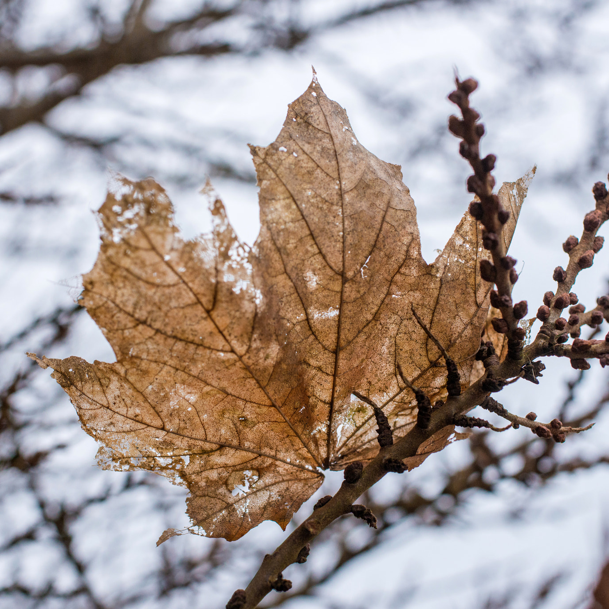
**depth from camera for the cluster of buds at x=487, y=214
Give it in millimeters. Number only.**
148

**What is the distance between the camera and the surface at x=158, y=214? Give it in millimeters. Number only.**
147

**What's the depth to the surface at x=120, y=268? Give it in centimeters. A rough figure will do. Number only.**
15

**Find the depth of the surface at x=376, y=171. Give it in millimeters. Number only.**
173

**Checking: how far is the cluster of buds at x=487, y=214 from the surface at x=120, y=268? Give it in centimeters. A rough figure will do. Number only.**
9

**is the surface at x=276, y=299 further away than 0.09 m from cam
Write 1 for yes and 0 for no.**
1

